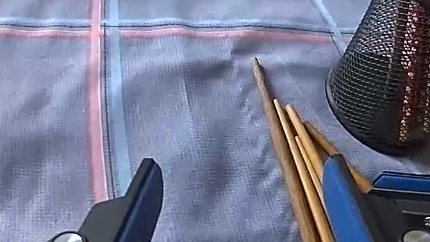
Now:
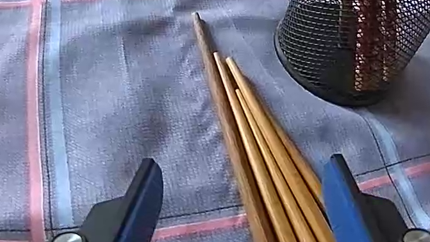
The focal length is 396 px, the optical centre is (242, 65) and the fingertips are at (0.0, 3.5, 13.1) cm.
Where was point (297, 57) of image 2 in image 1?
[348, 106]
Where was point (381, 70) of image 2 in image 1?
[423, 122]
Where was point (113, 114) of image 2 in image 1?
[178, 156]
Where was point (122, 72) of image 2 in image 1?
[185, 114]
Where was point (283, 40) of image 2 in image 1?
[335, 89]
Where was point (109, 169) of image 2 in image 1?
[177, 212]
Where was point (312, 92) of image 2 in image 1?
[360, 141]
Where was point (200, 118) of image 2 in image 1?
[261, 163]
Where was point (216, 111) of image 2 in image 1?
[277, 156]
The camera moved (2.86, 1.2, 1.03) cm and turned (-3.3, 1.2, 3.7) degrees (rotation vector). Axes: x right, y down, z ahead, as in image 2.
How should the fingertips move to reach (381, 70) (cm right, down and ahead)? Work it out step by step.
Match in image 1: (423, 122)
Lens distortion: too large to triangulate
Estimated depth ≈ 20.1 cm
Right of the camera ≈ 7.4 cm
Down from the camera ≈ 0.3 cm
From the fingertips = (right, down, depth) − fingertips = (7.4, 0.3, 20.1) − (0.0, 3.5, 13.1) = (7.4, -3.2, 7.0) cm
Would closing now pinch that exact spot? no
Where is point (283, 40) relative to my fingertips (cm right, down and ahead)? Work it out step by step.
Match in image 1: (335, 89)
Lens distortion: small
Corrected for the turn = (335, 89) rotated by (3.3, -1.2, -3.7) degrees = (327, 60)
Shift in x = 327 − 283 = 44 px
Pixels from centre = 327 − 242 = 85 px
Depth = (focal length × move right − pixels from centre × move ahead) ÷ shift = (396 × 2.86 − 85 × 1.03) ÷ 44 = (1132.56 − 87.55) ÷ 44 = 1045.01 ÷ 44 = 23.8 cm
Right of the camera = (x − centre x) × depth ÷ focal length = (283 − 242) × 23.8 ÷ 396 = 2.5 cm
Down from the camera = (y − centre y) × depth ÷ focal length = (40 − 65) × 23.8 ÷ 396 = -1.5 cm
From the fingertips = (right, down, depth) − fingertips = (2.5, -1.5, 23.8) − (0.0, 3.5, 13.1) = (2.5, -5.0, 10.7) cm
Would closing now pinch that exact spot? no
